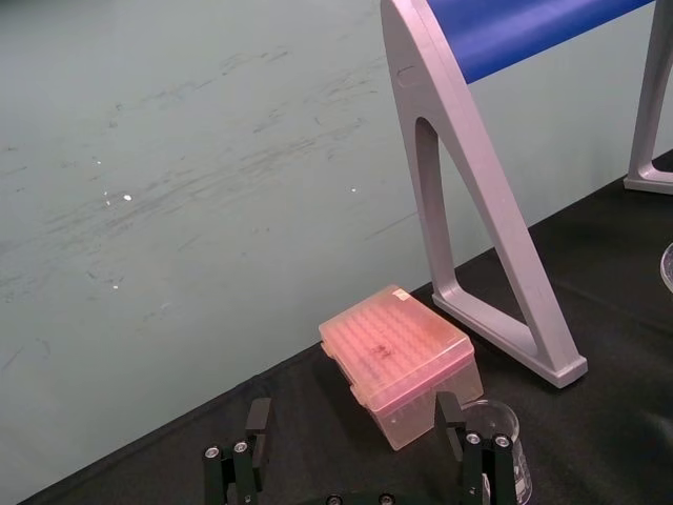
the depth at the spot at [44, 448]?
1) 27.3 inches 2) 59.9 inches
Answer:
1) 27.3 inches
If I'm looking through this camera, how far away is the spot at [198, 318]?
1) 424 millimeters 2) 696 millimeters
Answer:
2) 696 millimeters
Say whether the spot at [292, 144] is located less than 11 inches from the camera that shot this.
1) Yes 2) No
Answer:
2) No
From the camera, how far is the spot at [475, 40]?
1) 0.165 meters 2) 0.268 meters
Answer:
2) 0.268 meters
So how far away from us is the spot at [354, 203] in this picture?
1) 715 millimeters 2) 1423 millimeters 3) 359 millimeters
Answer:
1) 715 millimeters
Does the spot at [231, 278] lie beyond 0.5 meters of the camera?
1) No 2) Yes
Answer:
2) Yes
